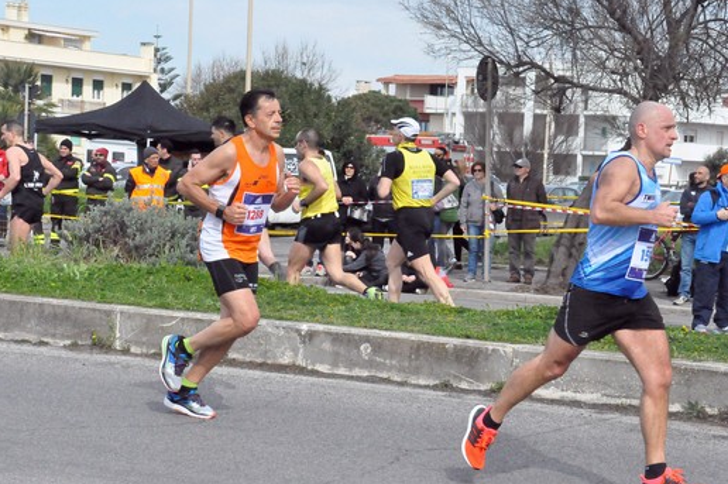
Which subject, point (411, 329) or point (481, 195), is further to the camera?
point (481, 195)

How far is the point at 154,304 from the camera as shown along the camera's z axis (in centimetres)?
1025

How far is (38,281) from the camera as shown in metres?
11.3

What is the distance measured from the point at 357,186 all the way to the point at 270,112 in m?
11.4

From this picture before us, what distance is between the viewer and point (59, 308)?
10155 mm

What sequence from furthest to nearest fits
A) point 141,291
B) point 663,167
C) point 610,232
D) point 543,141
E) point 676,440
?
point 663,167
point 543,141
point 141,291
point 676,440
point 610,232

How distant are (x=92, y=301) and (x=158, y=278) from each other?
1368 millimetres

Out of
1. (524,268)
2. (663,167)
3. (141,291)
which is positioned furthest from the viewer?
(663,167)

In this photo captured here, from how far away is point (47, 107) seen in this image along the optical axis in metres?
61.3

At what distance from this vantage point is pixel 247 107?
7.64 metres

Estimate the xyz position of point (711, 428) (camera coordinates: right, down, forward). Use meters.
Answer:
(2.11, 1.13, 7.68)

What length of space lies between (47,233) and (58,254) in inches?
128

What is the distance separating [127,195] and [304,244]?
4886 millimetres

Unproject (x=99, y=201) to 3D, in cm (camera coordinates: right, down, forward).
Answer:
(-422, -65, 2025)

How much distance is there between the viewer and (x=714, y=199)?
1316 centimetres

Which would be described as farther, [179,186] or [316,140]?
[316,140]

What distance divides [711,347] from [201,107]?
146ft

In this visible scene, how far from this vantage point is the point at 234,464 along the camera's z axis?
6630mm

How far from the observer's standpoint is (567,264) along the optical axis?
60.4 ft

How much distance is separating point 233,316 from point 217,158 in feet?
3.08

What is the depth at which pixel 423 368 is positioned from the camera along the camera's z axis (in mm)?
8838

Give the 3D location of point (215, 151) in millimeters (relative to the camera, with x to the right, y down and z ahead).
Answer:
(-880, -534, 7496)

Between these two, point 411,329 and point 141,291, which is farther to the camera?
point 141,291
